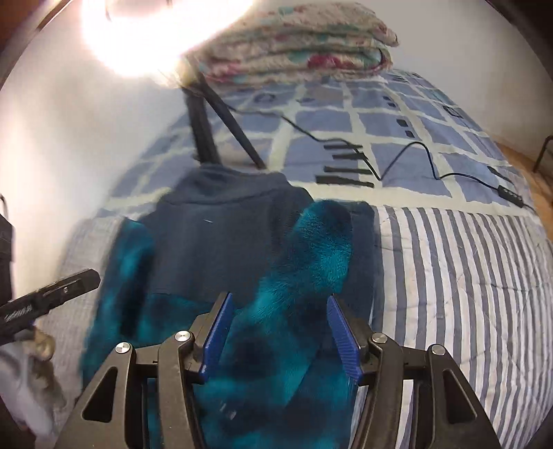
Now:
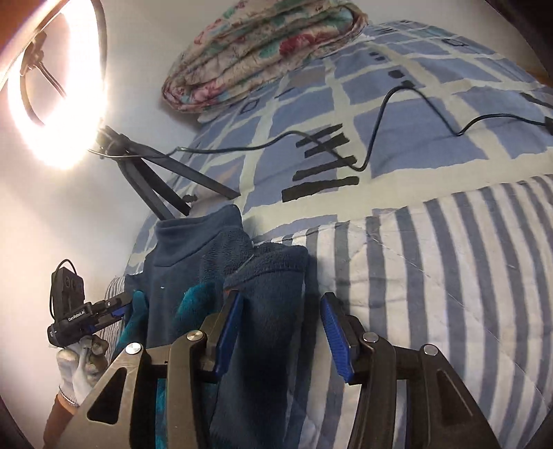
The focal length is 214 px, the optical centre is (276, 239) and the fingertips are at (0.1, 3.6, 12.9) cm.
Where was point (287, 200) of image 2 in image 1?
[320, 183]
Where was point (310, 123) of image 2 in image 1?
[332, 134]
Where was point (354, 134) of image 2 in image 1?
[371, 156]
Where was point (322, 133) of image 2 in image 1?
[344, 146]
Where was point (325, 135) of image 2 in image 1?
[348, 149]
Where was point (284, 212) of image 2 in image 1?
[321, 190]
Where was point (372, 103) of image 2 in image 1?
[384, 138]
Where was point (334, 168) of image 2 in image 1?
[357, 173]
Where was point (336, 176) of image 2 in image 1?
[358, 178]
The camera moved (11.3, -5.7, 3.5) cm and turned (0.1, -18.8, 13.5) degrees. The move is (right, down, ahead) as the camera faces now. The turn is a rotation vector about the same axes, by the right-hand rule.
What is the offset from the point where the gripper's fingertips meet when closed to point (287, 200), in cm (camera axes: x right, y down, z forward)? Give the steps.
Match in image 1: (320, 183)
Lens distortion: small
Without the rotation = (320, 183) rotated by (-0.1, 18.8, -13.5) degrees = (384, 158)
Disparity in x = 384 - 287 = 97 px
Pixels from centre = 384 - 276 = 108 px
Depth = (focal length · move right - pixels from centre · move ahead) / disparity = (214 · 11.3 - 108 · 3.5) / 97 = (2418.2 - 378) / 97 = 2040.2 / 97 = 21.0 cm
Right of the camera = (x - centre x) · depth / focal length = (287 - 276) · 21.0 / 214 = 1.1 cm
Down from the camera = (y - centre y) · depth / focal length = (200 - 239) · 21.0 / 214 = -3.8 cm
From the fingertips = (right, down, depth) - fingertips = (1.1, -3.8, 21.0) - (0.1, 3.6, 12.9) = (1.0, -7.4, 8.1) cm
Between the fingers? no
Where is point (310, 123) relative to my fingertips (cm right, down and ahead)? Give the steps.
Match in image 1: (332, 134)
Lens distortion: large, but it mostly cancels out here
Without the rotation = (332, 134) rotated by (-0.1, 18.8, -13.5) degrees = (385, 100)
Disparity in x = 385 - 310 = 75 px
Pixels from centre = 385 - 276 = 109 px
Depth = (focal length · move right - pixels from centre · move ahead) / disparity = (214 · 11.3 - 109 · 3.5) / 75 = (2418.2 - 381.5) / 75 = 2036.7 / 75 = 27.2 cm
Right of the camera ≈ 4.9 cm
Down from the camera ≈ -16.8 cm
From the fingertips = (right, down, depth) - fingertips = (4.9, -16.8, 27.2) - (0.1, 3.6, 12.9) = (4.8, -20.4, 14.3) cm
Between the fingers? no
